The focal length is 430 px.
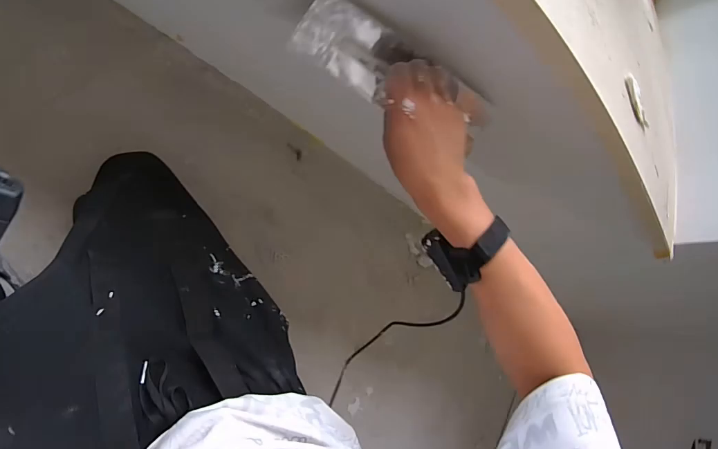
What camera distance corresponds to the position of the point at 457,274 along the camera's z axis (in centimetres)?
41.6

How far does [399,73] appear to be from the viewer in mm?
388

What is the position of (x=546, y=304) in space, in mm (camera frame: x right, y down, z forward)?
(176, 77, 367)

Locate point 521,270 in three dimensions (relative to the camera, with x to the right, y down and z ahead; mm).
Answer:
(152, 45, 375)

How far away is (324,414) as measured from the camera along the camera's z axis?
443 millimetres

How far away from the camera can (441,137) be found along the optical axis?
0.377 m

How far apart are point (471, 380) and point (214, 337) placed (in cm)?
84.9

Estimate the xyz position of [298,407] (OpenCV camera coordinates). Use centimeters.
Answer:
(-5.6, 19.4, 41.7)

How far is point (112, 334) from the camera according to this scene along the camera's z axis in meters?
0.321

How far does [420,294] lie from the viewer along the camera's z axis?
38.59 inches

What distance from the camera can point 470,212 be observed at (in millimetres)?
385

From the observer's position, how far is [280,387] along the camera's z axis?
1.413ft

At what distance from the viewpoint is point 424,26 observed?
1.226 feet
